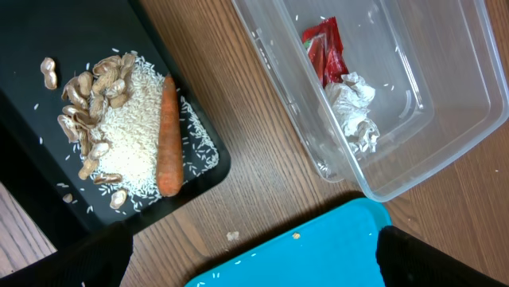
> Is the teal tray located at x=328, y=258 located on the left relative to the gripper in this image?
no
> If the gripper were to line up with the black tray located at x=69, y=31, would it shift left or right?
left
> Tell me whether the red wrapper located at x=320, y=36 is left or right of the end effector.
right
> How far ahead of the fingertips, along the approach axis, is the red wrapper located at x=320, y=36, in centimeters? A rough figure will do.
roughly 24 cm
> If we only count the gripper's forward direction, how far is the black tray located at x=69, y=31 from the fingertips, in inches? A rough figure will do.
roughly 8 in
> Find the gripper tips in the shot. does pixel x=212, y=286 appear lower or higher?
lower
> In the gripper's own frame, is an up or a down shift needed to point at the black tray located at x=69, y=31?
up
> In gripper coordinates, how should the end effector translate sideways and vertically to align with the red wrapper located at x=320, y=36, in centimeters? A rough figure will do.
right 7 cm and up 5 cm
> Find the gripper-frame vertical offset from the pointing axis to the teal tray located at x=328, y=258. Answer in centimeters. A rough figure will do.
down 22 cm
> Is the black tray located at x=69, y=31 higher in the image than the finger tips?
yes
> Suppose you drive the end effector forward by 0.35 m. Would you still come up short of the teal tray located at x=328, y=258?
no
